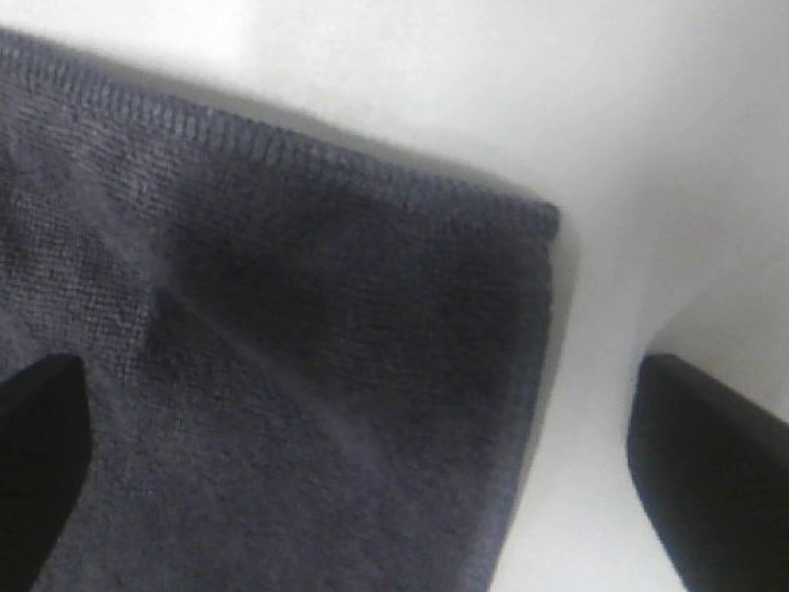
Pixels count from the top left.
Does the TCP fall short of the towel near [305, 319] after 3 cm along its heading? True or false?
false
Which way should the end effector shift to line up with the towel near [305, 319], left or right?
left
